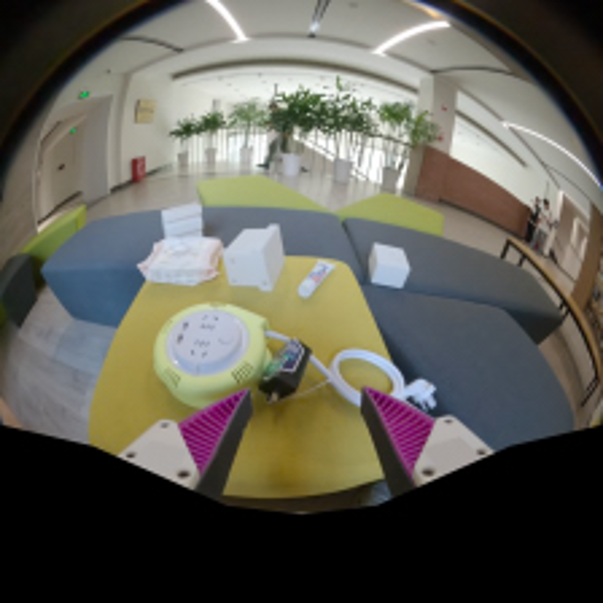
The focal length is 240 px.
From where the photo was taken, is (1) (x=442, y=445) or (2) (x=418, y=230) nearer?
(1) (x=442, y=445)

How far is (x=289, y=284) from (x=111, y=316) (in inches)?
30.41

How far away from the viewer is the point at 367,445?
0.210 metres

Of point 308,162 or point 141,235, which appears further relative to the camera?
point 308,162

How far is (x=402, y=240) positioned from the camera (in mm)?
759

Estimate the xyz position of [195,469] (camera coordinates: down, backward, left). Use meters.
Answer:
(0.063, -0.063, 0.040)

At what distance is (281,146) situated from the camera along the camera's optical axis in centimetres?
365.3

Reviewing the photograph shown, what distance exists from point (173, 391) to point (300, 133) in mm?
4240

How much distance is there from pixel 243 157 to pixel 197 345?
18.737 feet

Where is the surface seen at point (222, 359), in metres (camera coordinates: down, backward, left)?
(0.059, -0.225, 0.081)

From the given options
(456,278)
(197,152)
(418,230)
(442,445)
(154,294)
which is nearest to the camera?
(442,445)

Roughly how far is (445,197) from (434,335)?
5.191 m

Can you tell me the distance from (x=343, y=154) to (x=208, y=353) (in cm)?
479.6

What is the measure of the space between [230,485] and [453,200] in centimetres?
576.2

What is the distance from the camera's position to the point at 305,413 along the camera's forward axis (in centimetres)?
23.6

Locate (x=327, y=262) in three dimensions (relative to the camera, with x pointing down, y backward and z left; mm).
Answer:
(-75, -454, -49)

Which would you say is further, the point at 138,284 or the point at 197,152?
the point at 197,152

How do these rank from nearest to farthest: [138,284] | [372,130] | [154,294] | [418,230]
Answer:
[154,294], [138,284], [418,230], [372,130]

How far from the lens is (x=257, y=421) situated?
222 millimetres

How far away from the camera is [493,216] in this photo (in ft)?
13.611

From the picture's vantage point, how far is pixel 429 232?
0.972 meters

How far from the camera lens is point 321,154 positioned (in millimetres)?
3958

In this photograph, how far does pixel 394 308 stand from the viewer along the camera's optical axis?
47.1 centimetres
